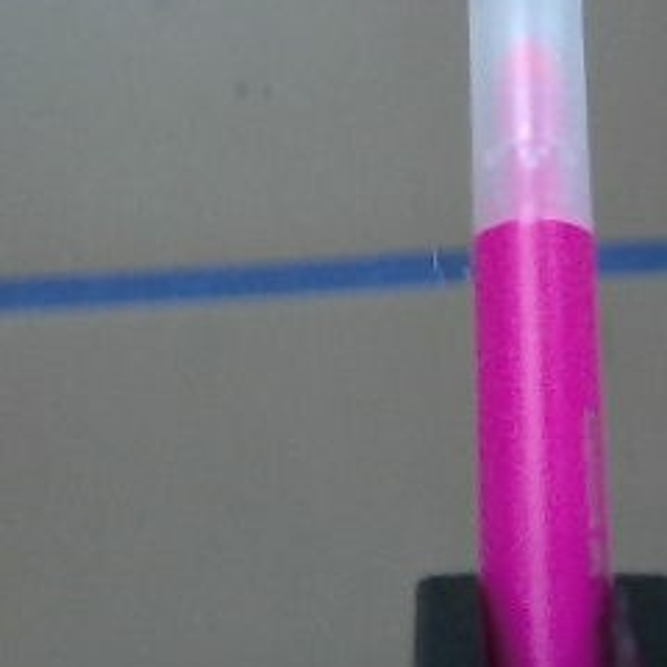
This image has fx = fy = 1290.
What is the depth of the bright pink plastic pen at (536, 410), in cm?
16.3
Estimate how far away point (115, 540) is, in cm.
37.8
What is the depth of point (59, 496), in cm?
37.9
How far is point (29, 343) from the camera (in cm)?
38.0
